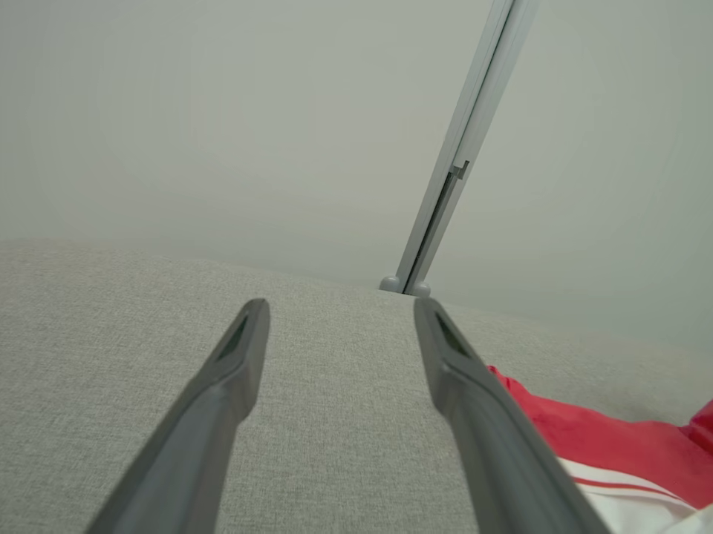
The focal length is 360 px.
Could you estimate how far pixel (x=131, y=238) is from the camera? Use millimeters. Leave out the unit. 686
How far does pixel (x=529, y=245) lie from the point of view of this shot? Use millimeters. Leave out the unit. 767
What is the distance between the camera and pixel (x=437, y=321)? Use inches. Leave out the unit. 4
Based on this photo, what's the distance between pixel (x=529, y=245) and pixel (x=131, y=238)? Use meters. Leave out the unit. 0.80
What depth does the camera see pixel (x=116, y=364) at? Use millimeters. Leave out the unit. 229
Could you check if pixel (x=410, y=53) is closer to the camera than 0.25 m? no
